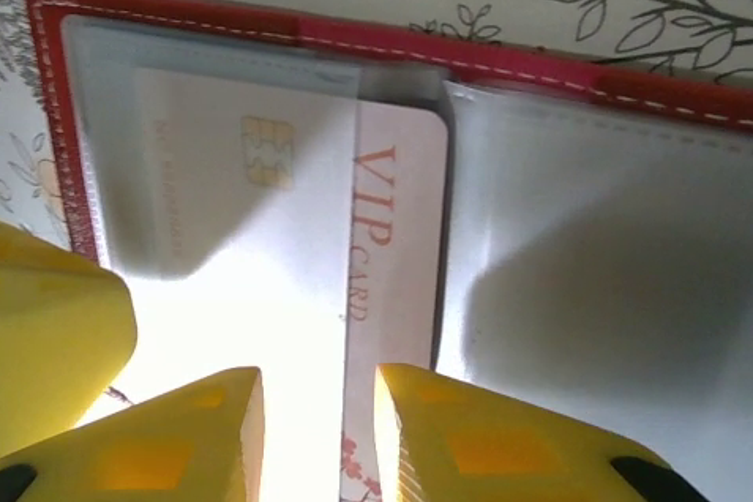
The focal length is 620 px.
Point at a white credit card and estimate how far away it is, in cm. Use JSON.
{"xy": [395, 242], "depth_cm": 9.4}
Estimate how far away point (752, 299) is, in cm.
7.3
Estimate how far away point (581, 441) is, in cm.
6.6
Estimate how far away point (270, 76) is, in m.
0.09
